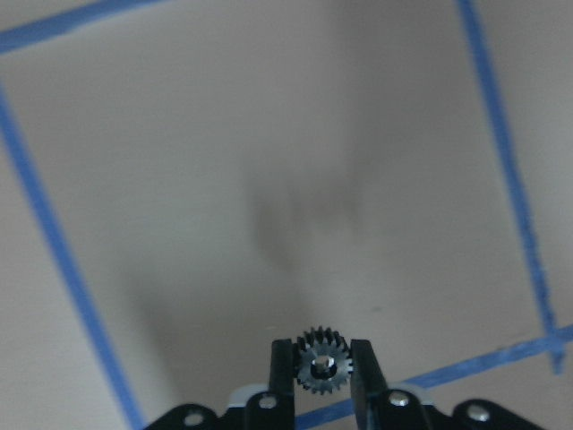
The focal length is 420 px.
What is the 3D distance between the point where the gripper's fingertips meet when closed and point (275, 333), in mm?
76

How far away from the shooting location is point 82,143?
21.4cm

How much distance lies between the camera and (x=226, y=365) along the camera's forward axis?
0.234 metres

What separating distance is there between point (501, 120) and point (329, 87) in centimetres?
9.5

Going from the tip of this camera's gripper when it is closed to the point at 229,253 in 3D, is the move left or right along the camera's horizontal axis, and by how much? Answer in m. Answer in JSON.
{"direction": "left", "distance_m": 0.045}

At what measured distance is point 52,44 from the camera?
207 mm

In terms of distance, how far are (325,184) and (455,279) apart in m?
0.091

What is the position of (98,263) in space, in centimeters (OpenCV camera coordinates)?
(-10.2, 2.5, 22.2)

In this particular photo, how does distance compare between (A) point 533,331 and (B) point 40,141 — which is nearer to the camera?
(B) point 40,141

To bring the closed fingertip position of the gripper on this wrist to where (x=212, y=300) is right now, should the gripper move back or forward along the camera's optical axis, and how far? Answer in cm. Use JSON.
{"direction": "forward", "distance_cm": 6.8}

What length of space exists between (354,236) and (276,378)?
0.114 meters

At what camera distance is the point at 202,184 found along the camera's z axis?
0.220 metres

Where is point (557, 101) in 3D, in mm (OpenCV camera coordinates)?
(145, -62, 224)

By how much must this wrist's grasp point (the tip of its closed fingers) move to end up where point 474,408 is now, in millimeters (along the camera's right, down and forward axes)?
(35, -9, -55)

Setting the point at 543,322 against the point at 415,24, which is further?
the point at 543,322

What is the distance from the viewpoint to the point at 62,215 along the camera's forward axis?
21.8 cm

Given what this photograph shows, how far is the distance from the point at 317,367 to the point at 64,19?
0.203 meters

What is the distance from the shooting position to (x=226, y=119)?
21.6 cm

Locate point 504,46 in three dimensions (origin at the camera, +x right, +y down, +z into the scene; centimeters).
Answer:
(11.4, -9.0, 21.9)

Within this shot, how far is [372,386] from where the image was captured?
0.123m

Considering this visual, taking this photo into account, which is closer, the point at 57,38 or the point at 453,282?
the point at 57,38

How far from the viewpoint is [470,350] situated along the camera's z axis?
0.240 m

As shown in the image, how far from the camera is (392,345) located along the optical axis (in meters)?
0.237

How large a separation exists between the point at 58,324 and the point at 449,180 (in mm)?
227

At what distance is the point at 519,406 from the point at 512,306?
0.063 metres
